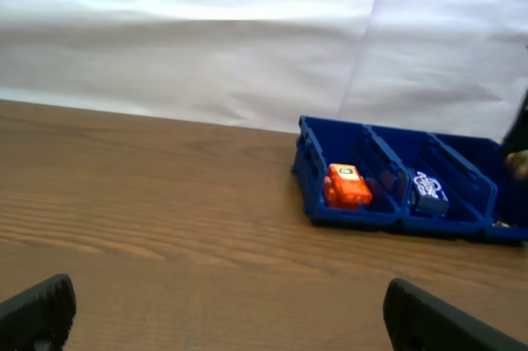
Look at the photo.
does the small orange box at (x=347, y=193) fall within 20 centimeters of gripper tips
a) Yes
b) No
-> b) No
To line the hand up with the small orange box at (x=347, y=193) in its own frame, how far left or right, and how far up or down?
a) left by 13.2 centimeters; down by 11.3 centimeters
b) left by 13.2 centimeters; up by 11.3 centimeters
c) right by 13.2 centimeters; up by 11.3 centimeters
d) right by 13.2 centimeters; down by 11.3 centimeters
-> d) right by 13.2 centimeters; down by 11.3 centimeters
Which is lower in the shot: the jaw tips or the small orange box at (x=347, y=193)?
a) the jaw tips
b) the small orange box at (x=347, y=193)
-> a) the jaw tips
